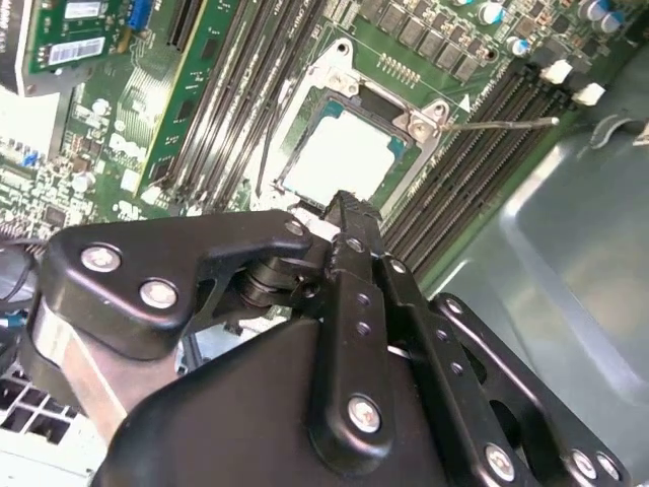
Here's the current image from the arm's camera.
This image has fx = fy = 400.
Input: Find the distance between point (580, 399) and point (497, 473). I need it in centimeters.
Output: 10.1 cm
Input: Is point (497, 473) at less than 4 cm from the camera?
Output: No
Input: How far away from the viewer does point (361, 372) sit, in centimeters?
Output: 6.9 cm
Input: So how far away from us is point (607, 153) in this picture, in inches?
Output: 7.0 in
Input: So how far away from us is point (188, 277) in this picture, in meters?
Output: 0.076 m
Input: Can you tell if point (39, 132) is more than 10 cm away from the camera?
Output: Yes
